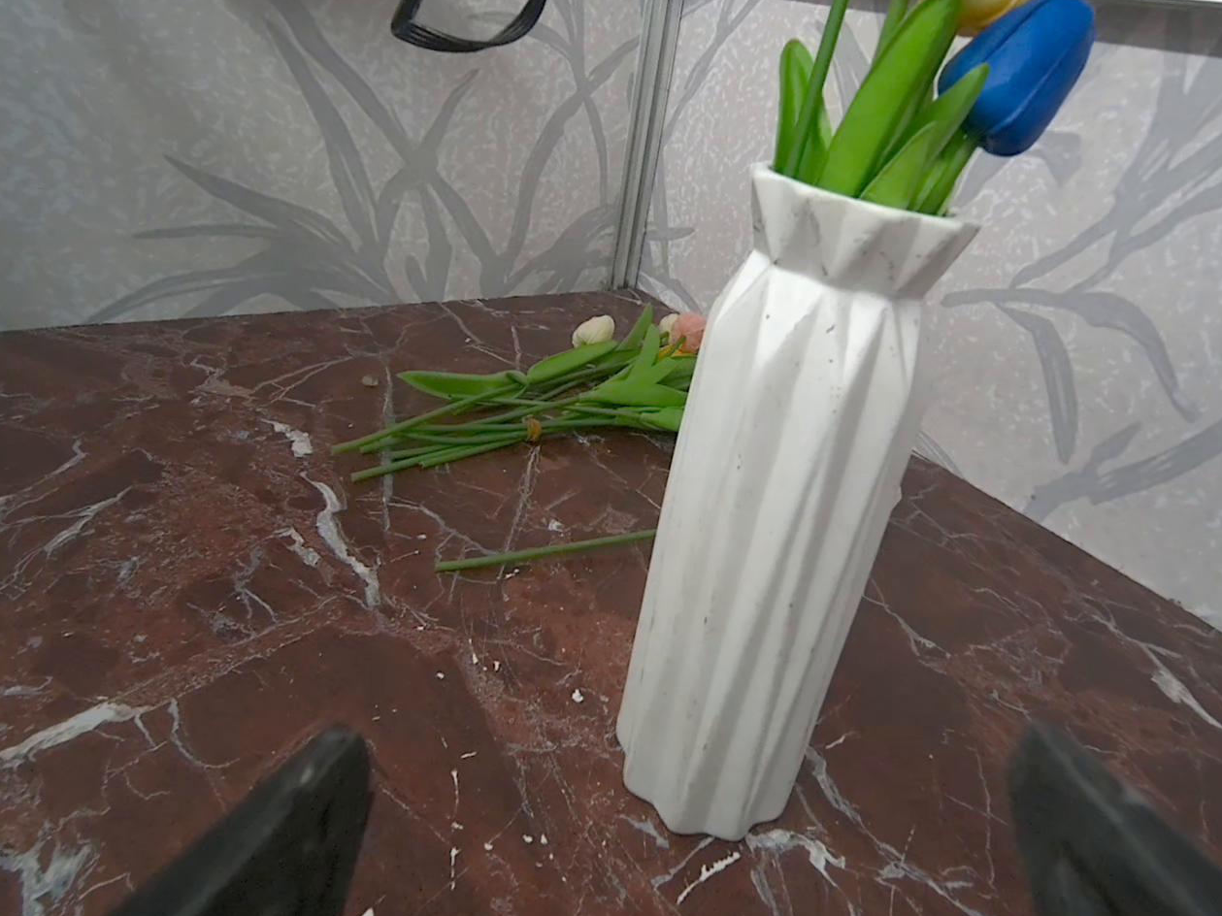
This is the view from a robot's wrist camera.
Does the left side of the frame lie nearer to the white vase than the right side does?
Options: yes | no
no
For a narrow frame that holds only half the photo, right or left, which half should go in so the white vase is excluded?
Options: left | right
left
